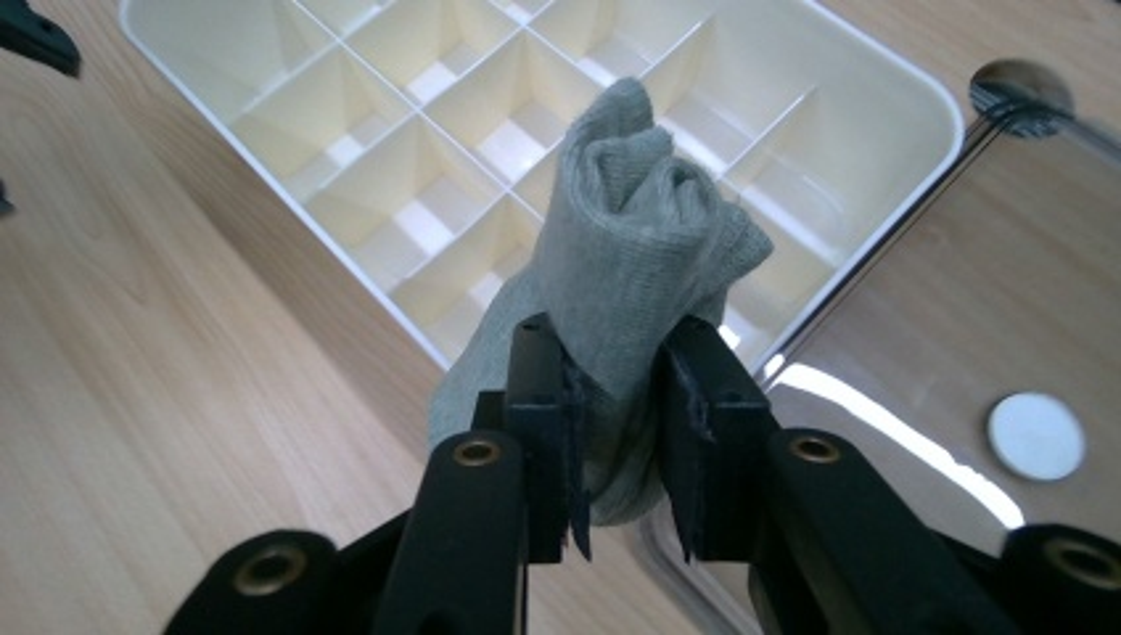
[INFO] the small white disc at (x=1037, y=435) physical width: 3.8 cm.
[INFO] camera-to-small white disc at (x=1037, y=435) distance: 23.8 cm.
